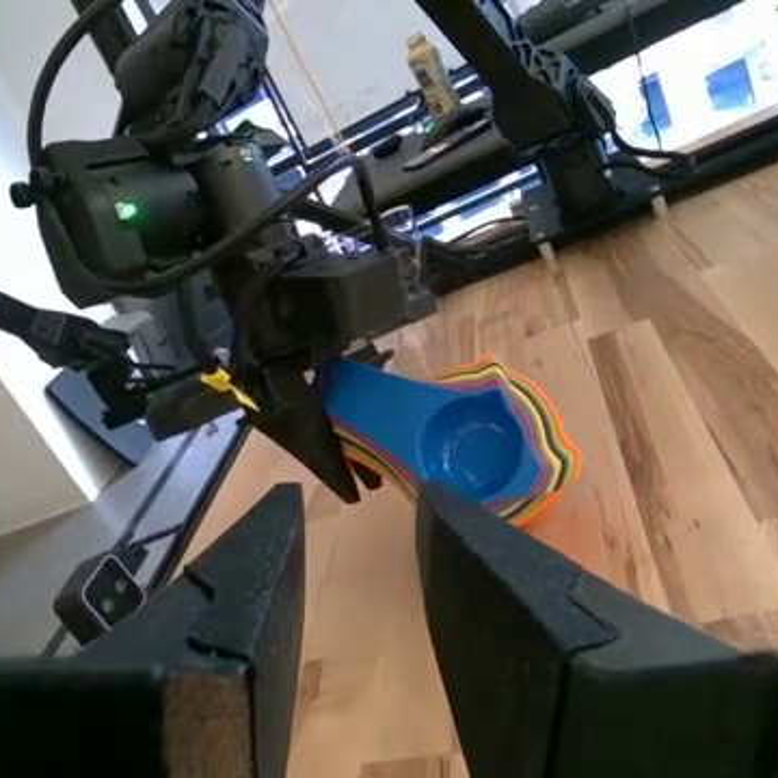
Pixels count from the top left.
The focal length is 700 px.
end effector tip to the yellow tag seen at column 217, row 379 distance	0.238 metres
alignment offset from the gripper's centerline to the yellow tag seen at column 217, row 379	0.052 metres left, 0.058 metres down
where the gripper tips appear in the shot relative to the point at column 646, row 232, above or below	below
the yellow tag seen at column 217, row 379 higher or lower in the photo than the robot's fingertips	higher
